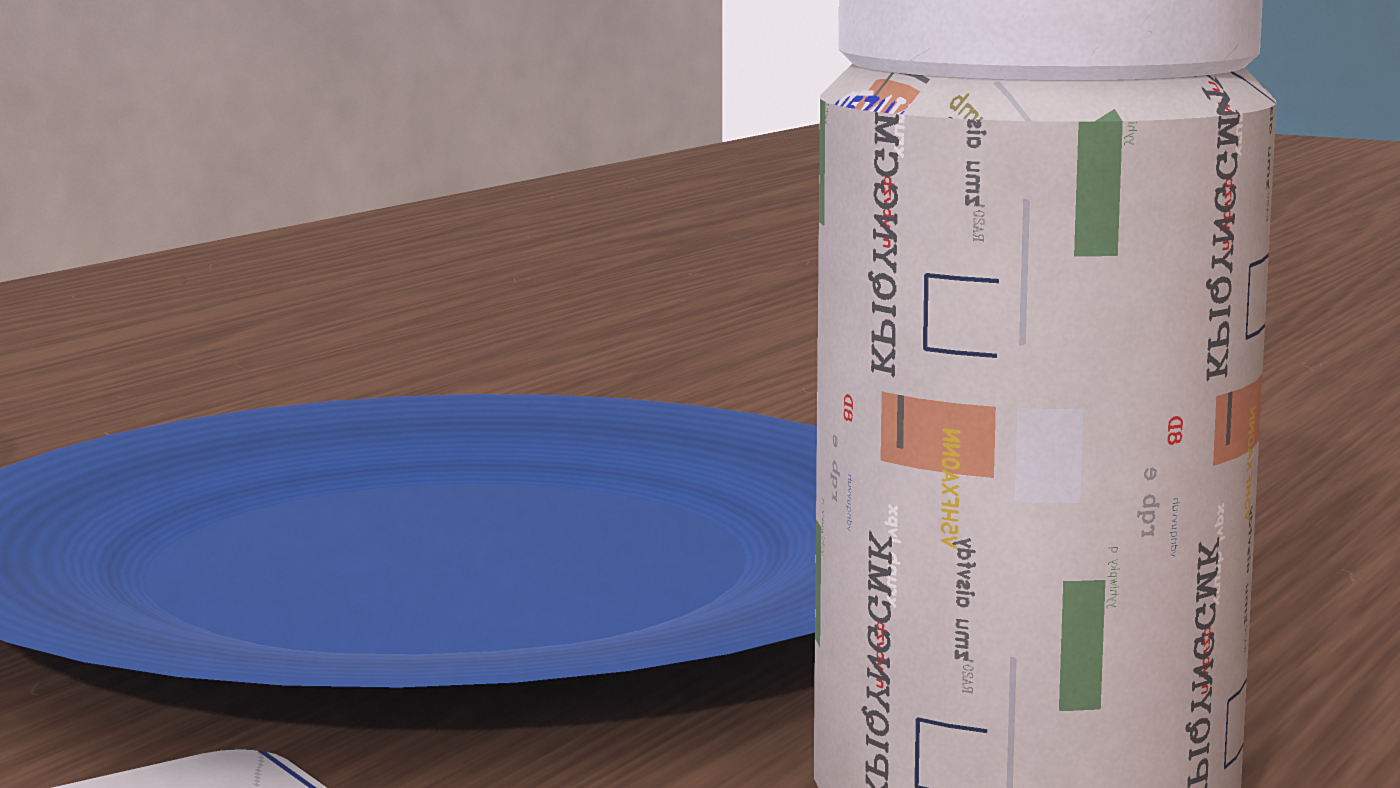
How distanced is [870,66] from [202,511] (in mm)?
231

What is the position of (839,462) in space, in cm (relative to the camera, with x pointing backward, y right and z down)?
(-33.9, 2.0, 1.0)

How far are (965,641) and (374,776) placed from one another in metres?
0.107

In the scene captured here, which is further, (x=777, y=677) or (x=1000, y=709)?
(x=777, y=677)

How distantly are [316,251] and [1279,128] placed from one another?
448.7 cm

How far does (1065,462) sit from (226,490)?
250mm

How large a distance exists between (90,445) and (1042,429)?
0.276m

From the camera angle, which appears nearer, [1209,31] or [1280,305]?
[1209,31]

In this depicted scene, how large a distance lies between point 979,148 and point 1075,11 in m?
0.022

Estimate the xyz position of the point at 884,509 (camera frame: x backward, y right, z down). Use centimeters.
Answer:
(-33.1, 2.6, 1.6)

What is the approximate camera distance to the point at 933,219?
317mm

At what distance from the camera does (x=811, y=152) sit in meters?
1.194

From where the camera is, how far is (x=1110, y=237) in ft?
1.024

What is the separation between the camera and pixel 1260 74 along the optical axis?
516.4 centimetres

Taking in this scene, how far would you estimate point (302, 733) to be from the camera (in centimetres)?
39.8

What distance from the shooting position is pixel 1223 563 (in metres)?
0.333

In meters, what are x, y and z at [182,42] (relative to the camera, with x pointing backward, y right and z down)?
(-1.055, -0.232, -0.158)

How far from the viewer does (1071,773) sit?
32.8 centimetres

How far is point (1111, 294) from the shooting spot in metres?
0.314

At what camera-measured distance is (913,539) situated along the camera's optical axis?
1.077 feet

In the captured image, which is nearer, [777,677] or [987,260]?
[987,260]

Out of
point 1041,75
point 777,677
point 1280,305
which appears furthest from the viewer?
point 1280,305

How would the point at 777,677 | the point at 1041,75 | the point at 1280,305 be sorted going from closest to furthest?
the point at 1041,75 → the point at 777,677 → the point at 1280,305
